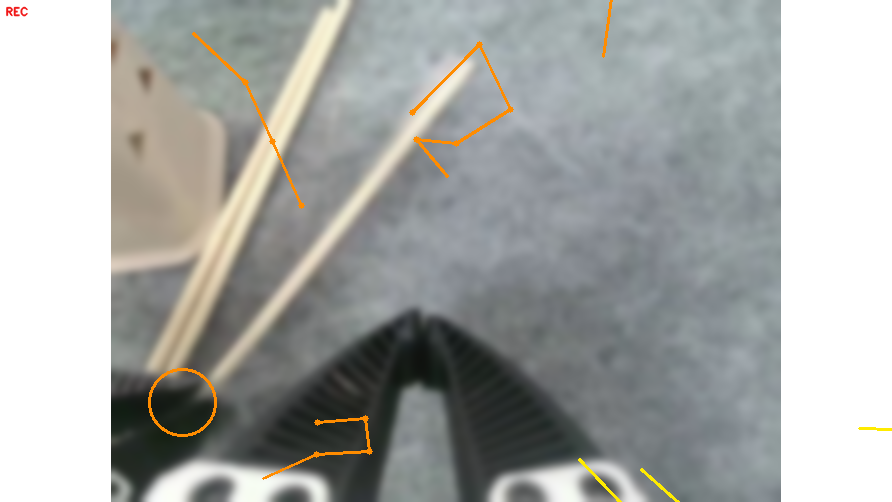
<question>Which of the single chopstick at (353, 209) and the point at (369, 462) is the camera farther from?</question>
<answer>single chopstick at (353, 209)</answer>
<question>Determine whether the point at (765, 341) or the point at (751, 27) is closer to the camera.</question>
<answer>point at (765, 341)</answer>
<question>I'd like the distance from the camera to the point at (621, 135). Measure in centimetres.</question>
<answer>18.9</answer>
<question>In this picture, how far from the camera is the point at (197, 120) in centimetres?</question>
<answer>19.4</answer>
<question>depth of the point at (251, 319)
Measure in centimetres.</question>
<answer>17.9</answer>
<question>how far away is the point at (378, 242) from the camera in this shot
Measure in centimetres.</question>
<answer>18.4</answer>
